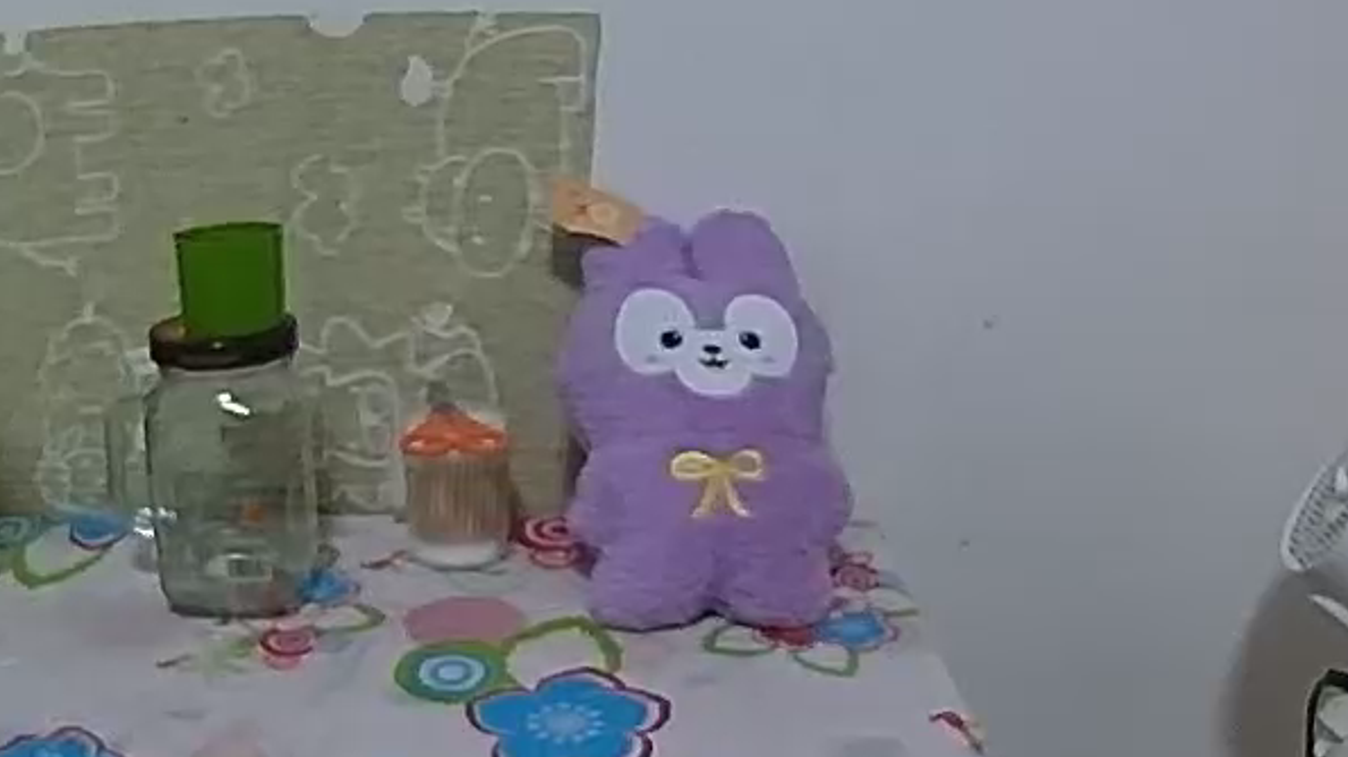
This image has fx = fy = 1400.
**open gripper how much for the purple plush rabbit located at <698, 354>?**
That'd be about 120 millimetres.

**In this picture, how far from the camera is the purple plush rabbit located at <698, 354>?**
Roughly 668 millimetres.

